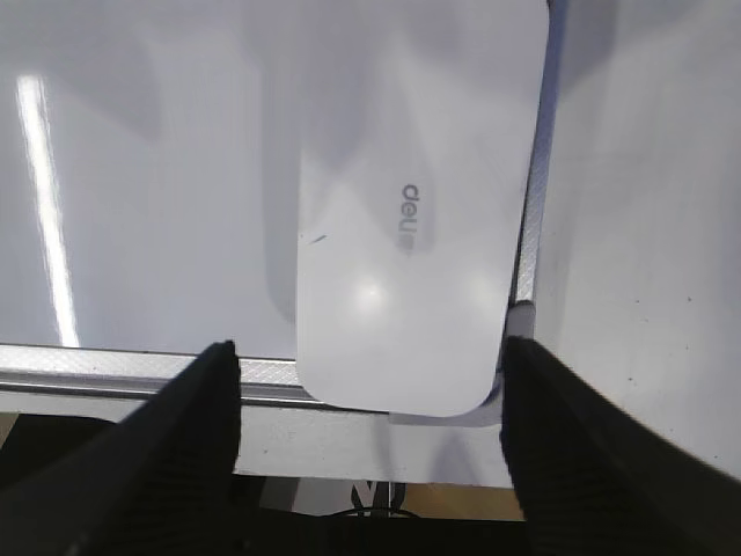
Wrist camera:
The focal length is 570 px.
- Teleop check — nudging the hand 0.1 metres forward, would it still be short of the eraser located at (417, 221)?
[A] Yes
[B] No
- [B] No
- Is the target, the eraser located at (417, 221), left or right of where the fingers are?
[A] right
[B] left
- [A] right
